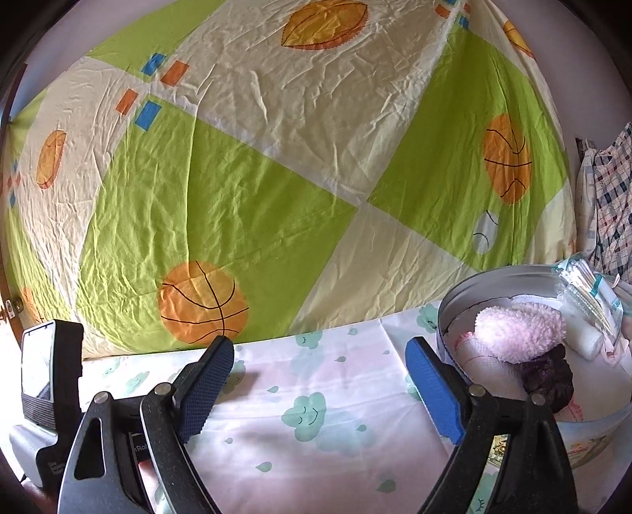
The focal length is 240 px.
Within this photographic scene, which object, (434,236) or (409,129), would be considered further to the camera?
(434,236)

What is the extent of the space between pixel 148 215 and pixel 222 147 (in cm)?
13.6

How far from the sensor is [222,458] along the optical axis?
0.527 feet

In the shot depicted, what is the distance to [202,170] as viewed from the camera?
0.26 metres

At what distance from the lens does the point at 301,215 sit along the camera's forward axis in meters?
0.29

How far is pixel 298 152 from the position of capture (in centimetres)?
26.4

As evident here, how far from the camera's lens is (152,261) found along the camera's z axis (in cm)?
28.2

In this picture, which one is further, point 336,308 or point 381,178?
point 336,308

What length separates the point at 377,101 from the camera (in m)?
0.25

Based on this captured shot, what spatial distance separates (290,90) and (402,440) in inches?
15.20

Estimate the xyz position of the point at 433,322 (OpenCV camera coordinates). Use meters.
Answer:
(0.160, 0.071, 0.307)

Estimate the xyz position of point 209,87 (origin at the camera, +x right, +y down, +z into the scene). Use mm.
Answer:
(-143, -240, 225)

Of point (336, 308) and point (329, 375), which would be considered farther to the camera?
point (336, 308)

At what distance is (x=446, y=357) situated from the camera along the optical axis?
15.7 centimetres

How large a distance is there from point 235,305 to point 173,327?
117mm

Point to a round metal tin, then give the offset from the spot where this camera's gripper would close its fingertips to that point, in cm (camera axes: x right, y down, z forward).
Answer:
(465, 293), offset (18.3, -1.0, 13.5)

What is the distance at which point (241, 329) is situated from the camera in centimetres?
35.1

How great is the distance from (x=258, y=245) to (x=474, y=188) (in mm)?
336
